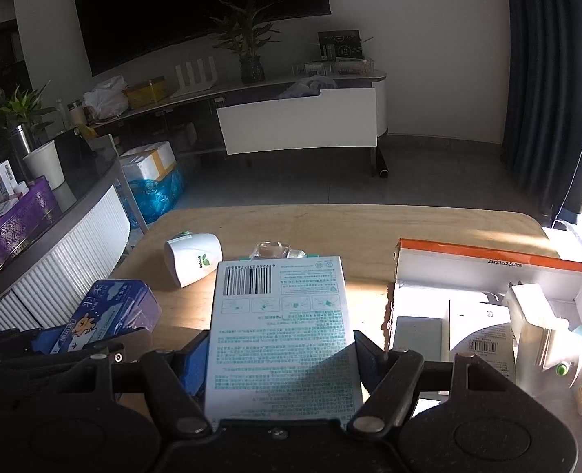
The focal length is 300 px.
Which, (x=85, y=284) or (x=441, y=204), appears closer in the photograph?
(x=85, y=284)

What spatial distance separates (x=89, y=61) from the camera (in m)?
1.292

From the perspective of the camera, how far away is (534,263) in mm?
220

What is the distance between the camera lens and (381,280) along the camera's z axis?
28.8 centimetres

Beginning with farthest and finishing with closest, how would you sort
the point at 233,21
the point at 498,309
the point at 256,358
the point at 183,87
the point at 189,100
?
the point at 183,87
the point at 189,100
the point at 233,21
the point at 498,309
the point at 256,358

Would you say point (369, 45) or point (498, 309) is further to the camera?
point (369, 45)

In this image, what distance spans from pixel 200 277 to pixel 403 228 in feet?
0.794

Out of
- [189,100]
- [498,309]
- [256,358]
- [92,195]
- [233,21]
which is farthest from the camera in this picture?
[189,100]

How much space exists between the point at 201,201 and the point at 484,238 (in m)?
1.163

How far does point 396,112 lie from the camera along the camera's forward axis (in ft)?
4.528

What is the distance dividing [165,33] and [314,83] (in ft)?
2.782

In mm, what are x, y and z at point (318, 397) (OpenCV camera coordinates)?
(11, 59, 100)

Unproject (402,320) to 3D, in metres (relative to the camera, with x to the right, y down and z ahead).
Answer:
(0.097, 0.071, 0.244)

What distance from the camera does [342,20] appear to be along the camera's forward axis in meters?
1.127

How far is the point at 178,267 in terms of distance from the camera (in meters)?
0.285

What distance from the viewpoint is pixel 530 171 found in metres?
0.979

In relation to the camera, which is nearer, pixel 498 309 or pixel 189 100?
pixel 498 309

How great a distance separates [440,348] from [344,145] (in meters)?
0.998

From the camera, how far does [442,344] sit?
21.3 centimetres

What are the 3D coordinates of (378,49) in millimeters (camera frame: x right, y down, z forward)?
(411, -881, 1190)

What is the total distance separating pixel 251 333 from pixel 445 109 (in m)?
1.582

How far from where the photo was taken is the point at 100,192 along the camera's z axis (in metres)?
0.513

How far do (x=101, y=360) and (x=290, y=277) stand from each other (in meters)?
0.092
